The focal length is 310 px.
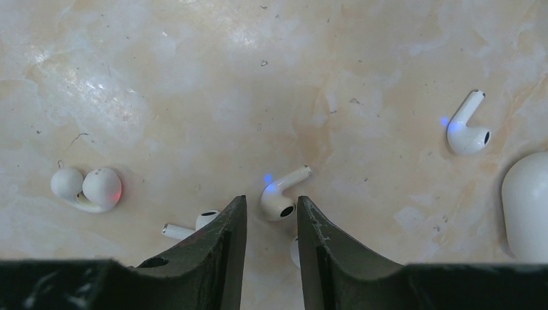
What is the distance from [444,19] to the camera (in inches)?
5.56

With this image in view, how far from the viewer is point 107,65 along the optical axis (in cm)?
13.3

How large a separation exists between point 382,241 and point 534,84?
0.112m

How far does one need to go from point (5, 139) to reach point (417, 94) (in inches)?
7.44

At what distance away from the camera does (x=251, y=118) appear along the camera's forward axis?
0.144 meters

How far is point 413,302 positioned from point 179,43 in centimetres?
13.1

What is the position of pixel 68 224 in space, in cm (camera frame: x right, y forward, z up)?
(-9.9, 14.8, -3.4)

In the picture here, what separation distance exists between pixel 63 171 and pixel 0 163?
0.099 ft

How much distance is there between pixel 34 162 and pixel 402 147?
17.4 centimetres

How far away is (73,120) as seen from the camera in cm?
13.7

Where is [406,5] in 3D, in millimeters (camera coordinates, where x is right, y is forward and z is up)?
(60, 138, 67)

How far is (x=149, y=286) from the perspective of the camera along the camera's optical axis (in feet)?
0.138

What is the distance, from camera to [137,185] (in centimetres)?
14.7

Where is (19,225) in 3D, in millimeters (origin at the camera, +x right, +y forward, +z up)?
(-120, 146, -33)

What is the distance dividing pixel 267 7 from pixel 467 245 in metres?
0.169

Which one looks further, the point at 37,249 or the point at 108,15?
the point at 37,249

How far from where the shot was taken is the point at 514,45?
0.148 metres

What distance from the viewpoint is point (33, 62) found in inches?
5.10

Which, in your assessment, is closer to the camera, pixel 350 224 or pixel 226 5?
pixel 226 5

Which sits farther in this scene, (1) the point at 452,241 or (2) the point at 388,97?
(1) the point at 452,241

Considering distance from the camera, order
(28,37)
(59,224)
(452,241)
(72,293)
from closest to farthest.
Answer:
(72,293), (28,37), (59,224), (452,241)

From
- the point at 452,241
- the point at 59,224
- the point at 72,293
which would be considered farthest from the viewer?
the point at 452,241

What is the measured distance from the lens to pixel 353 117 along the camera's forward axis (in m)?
0.148
